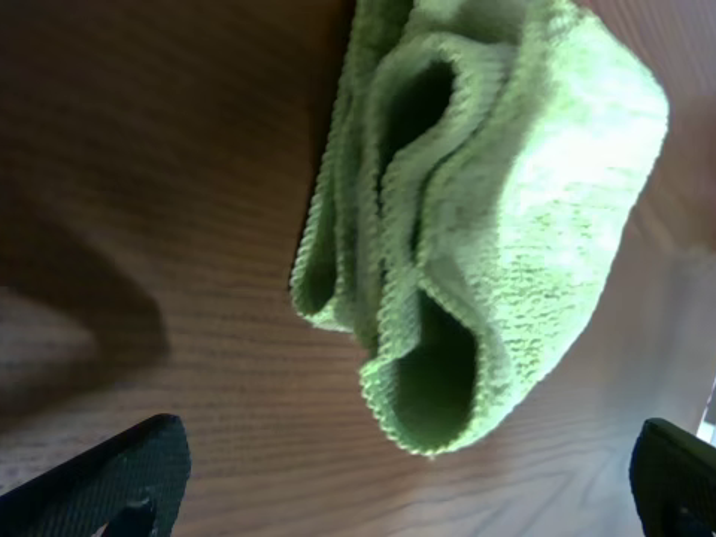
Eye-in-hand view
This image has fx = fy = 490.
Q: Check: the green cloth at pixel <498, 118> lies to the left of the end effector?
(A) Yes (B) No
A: B
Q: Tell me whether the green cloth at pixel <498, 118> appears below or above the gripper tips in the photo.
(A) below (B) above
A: B
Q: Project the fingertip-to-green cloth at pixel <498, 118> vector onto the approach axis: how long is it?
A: 2.5 centimeters
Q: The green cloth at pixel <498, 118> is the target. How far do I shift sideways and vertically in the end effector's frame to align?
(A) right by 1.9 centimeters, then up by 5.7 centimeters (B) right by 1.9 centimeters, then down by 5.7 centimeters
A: A
